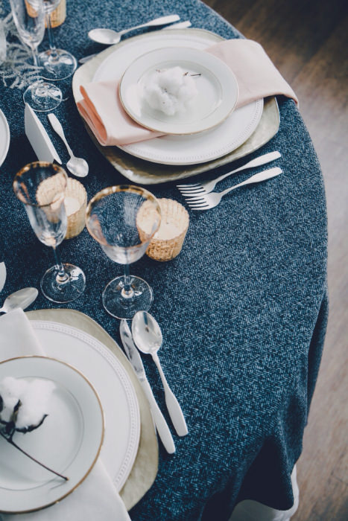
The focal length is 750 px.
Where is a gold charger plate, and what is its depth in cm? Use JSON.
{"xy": [168, 171], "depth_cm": 110.9}
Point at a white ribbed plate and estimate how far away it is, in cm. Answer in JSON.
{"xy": [182, 144], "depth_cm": 112.5}
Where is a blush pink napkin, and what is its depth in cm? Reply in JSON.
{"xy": [228, 51], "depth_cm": 122.6}
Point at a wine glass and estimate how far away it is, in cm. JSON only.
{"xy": [49, 225], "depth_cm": 93.8}
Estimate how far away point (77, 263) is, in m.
1.047
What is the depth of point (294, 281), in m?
1.046
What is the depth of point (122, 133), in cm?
110.3
